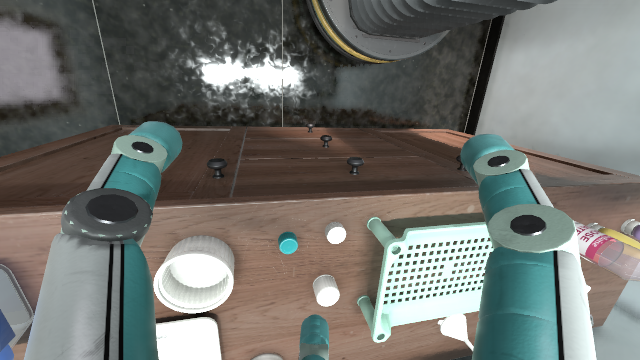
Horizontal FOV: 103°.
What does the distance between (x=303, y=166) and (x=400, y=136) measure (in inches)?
23.44

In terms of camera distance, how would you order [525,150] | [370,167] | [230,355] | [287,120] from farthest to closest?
[287,120], [525,150], [370,167], [230,355]

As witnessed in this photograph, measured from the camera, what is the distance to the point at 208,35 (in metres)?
0.931

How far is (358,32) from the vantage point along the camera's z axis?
81.1 centimetres

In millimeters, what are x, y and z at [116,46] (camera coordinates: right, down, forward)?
(-702, -461, 883)

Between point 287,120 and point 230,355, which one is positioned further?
point 287,120

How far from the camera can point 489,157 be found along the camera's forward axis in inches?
3.79

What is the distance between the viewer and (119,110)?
3.116 feet

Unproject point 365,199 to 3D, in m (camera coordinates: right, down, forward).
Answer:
(0.068, 0.029, 0.381)

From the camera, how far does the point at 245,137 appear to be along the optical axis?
0.801 m

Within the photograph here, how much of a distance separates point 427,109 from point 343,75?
45.2 centimetres

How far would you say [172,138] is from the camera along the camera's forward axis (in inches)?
4.23

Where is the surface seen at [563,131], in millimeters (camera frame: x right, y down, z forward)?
(858, -171, 902)

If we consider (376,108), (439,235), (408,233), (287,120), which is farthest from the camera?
(376,108)

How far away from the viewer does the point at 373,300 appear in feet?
1.504

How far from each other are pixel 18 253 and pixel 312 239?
0.351m

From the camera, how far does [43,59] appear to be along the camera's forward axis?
852mm

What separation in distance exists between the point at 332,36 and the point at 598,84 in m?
0.857

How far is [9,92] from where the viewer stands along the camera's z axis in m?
0.862

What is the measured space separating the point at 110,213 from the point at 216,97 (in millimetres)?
1062

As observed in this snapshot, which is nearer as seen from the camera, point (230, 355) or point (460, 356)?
point (230, 355)

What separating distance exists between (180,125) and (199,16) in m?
0.399
